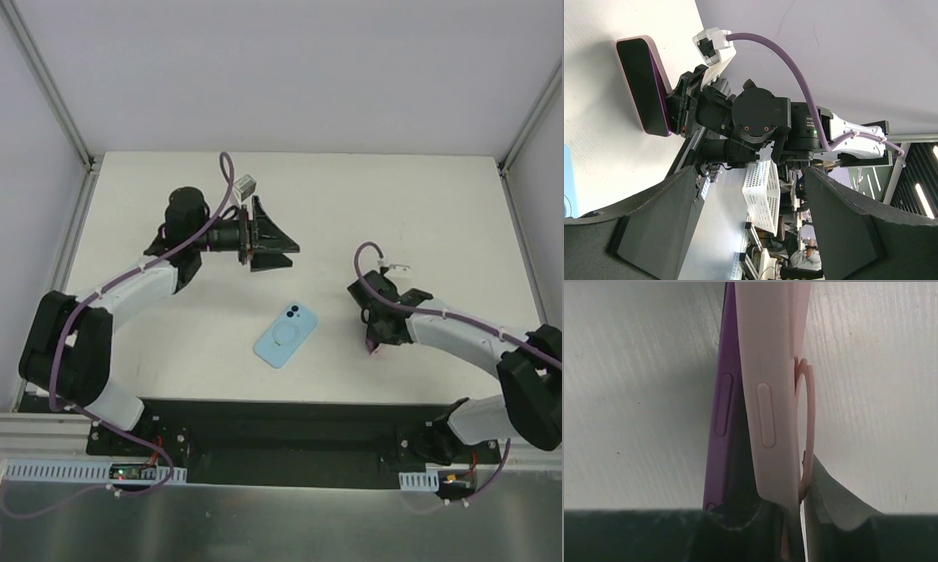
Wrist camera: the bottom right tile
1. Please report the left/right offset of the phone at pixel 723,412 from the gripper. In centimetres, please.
Left: 2.0 centimetres.
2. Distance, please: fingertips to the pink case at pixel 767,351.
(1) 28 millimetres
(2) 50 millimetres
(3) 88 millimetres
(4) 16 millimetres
3
